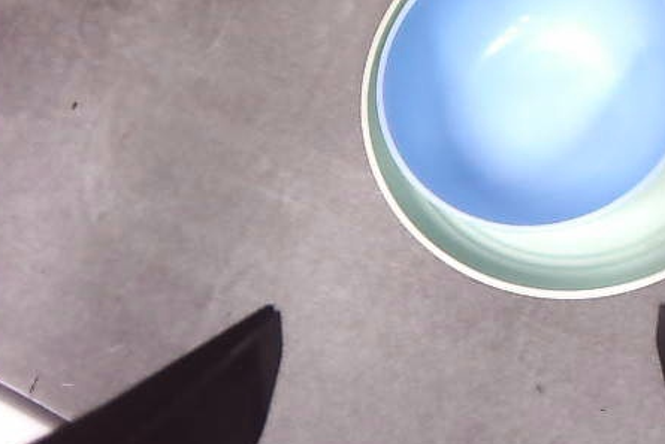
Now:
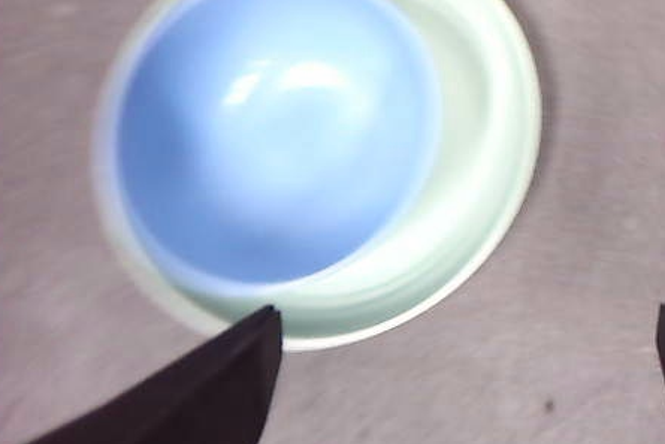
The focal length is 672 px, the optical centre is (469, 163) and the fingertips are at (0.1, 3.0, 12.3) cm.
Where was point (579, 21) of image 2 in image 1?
out of view
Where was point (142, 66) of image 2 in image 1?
[419, 4]
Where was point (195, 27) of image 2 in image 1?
out of view
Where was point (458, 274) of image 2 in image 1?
out of view
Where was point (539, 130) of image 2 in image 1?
out of view
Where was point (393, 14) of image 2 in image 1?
out of view
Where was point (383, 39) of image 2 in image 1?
[650, 15]
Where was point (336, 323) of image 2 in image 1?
[536, 278]
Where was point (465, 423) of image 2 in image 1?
[641, 410]
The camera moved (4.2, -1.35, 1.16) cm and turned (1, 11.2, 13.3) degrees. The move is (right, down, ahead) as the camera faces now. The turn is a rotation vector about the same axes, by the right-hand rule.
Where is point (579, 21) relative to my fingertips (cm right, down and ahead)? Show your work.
Match in image 1: out of view, so can't triangulate
Depth ≈ 34.1 cm
Right of the camera = (x - centre x) · depth / focal length = (579 - 469) · 34.1 / 672 = 5.6 cm
Down from the camera = (y - centre y) · depth / focal length = (21 - 163) · 34.1 / 672 = -7.2 cm
Offset = (right, down, depth) - fingertips = (5.6, -7.2, 34.1) - (0.1, 3.0, 12.3) = (5.5, -10.2, 21.8) cm
If I closed now, would that point be between the fingertips? no
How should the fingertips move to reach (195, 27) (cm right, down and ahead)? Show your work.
Match in image 1: out of view, so can't triangulate
Depth ≈ 31.1 cm
Right of the camera = (x - centre x) · depth / focal length = (195 - 469) · 31.1 / 672 = -12.7 cm
Down from the camera = (y - centre y) · depth / focal length = (27 - 163) · 31.1 / 672 = -6.3 cm
Offset = (right, down, depth) - fingertips = (-12.7, -6.3, 31.1) - (0.1, 3.0, 12.3) = (-12.8, -9.3, 18.8) cm
If I closed now, would that point be between the fingertips? no
